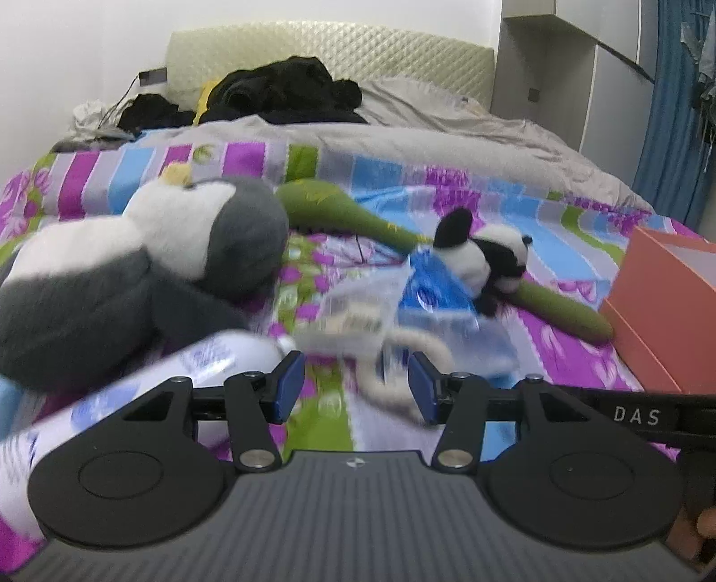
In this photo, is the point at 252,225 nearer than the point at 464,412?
No

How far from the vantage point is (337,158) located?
0.490 metres

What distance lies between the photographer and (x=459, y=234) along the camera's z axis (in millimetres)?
258

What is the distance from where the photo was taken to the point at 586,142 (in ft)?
4.816

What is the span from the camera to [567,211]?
50.0 centimetres

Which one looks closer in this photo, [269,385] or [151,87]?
[269,385]

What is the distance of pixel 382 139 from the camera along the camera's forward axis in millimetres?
527

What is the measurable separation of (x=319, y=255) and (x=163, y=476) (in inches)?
12.21

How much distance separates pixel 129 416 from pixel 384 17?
199.1 centimetres

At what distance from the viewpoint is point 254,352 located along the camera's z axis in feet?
0.636

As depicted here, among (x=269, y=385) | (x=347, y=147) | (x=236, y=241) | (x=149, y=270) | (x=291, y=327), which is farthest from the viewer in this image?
(x=347, y=147)

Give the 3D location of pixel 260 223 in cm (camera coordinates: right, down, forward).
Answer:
(-7.6, -4.6, 25.4)

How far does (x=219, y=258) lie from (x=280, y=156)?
29.7 cm

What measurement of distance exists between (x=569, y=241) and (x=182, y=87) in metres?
1.800

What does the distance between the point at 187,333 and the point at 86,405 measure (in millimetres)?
95

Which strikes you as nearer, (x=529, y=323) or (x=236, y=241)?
(x=236, y=241)

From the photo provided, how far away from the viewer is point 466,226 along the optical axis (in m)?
0.258

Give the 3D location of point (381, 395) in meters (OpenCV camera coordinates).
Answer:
(0.016, 0.073, 0.209)

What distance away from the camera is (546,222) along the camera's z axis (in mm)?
501

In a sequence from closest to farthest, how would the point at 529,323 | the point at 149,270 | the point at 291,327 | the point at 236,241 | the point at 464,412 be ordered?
the point at 464,412 → the point at 149,270 → the point at 236,241 → the point at 291,327 → the point at 529,323

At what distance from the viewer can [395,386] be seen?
212 millimetres

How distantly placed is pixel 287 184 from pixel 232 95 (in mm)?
512

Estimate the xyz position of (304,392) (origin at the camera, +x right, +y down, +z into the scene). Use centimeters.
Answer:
(-3.7, 7.6, 22.0)
